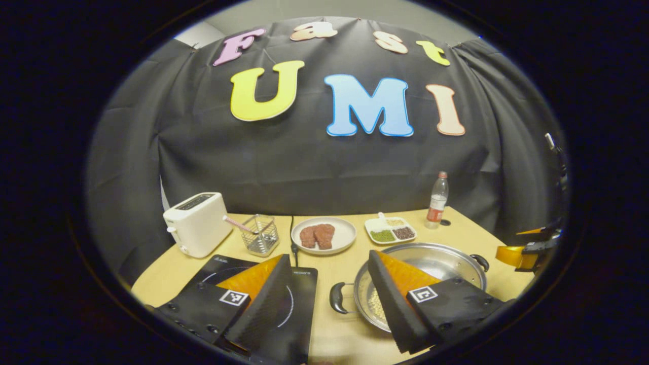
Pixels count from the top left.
Pixel <310, 237> has a depth from the camera of 515 mm.
Pixel <367, 239> appears at a camera distance of 509 mm.
Seen from the camera, pixel <348, 229> lies at a depth of 560 mm.
Measured from the camera, pixel <367, 141> is 616 mm away.
Of pixel <292, 298> and pixel <279, 171>, the one in front from the camera's view is pixel <292, 298>.
The camera is separated from pixel <203, 147> by 601 mm.
